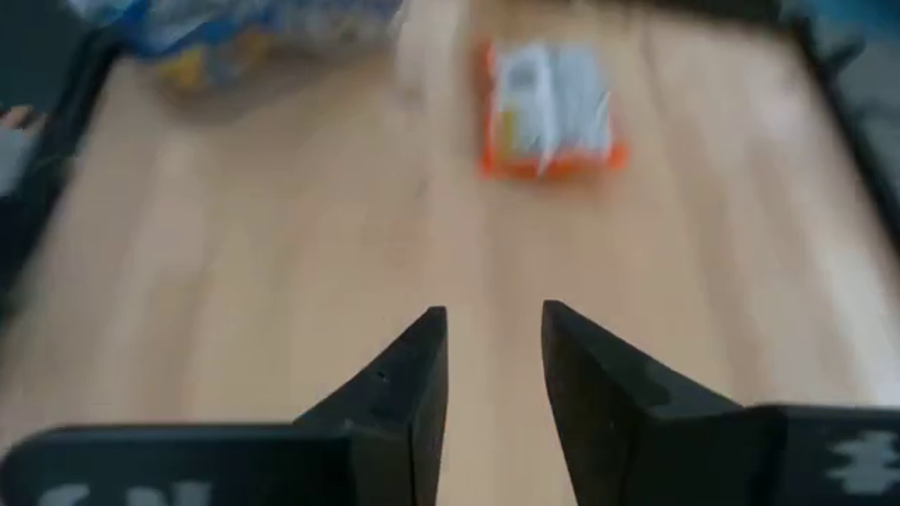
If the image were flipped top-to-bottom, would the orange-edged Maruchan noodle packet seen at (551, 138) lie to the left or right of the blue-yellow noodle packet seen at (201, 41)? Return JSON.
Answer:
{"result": "right"}
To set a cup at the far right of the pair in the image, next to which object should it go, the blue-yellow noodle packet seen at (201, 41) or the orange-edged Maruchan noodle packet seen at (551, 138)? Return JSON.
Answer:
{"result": "the orange-edged Maruchan noodle packet"}
